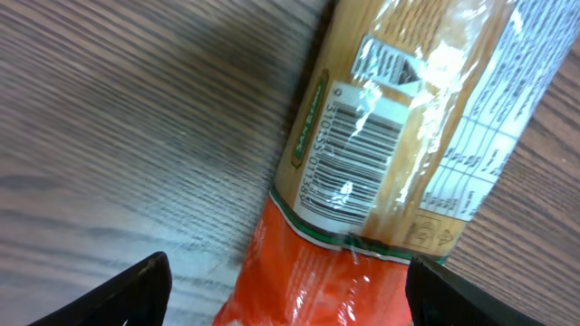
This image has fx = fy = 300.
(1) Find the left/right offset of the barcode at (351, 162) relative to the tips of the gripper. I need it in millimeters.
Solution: Close to 21 millimeters to the right.
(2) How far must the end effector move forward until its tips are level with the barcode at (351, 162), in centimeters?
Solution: 1.7 centimeters along the approach axis.
